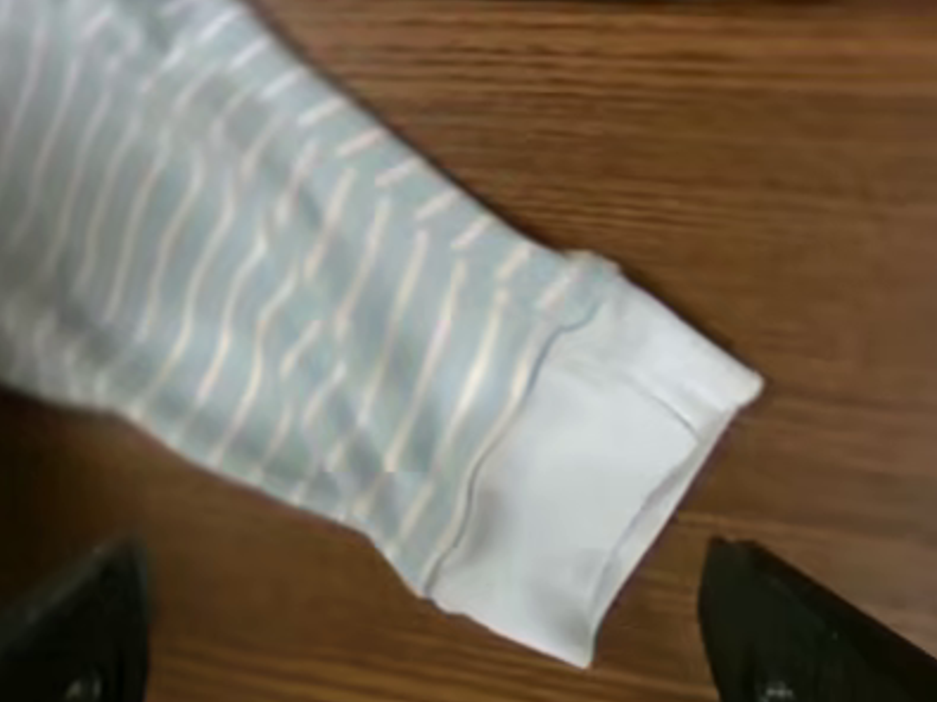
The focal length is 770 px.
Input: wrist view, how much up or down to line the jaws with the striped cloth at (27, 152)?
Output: 2.5 centimeters up
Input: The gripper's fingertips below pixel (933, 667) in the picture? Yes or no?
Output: no
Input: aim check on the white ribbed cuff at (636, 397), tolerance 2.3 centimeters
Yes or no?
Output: no
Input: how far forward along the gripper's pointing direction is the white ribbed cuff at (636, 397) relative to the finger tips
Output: approximately 5.9 centimeters
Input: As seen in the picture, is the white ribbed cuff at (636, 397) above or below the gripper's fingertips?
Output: above
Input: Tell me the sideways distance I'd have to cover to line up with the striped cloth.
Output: 10.0 centimeters left
